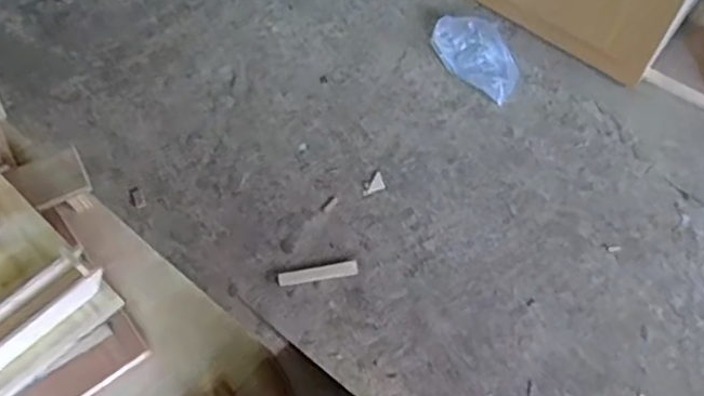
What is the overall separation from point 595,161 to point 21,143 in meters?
1.333

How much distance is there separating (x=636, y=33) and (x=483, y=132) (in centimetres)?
47.5

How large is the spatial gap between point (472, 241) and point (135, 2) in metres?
1.254

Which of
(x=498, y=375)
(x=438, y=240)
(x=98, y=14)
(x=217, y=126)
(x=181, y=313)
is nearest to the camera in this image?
(x=181, y=313)

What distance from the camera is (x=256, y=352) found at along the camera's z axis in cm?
60.4

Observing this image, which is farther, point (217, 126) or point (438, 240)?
point (217, 126)

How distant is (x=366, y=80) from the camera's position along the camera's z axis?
178.1 centimetres

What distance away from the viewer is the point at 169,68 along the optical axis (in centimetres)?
185.7

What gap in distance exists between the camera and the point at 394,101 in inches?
68.53

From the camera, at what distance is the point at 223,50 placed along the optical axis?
1.859 m

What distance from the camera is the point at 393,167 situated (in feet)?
5.378

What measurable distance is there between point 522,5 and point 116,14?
119.5 centimetres

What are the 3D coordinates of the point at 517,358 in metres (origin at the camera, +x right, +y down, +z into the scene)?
(0.385, 0.374, 1.376)

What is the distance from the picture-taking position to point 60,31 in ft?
6.309

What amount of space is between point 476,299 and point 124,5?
137.0cm

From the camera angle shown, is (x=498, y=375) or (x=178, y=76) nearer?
(x=498, y=375)

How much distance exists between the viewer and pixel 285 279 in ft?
4.967

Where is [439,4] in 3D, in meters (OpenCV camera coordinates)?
(0.272, -0.588, 1.903)

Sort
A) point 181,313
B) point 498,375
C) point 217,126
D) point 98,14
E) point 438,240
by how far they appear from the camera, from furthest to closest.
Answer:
1. point 98,14
2. point 217,126
3. point 438,240
4. point 498,375
5. point 181,313

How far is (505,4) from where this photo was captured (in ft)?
5.781

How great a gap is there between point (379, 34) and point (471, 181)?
1.871 ft

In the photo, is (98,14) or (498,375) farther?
(98,14)

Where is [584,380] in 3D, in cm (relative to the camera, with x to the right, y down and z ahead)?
(54.1, 42.4, 135.6)
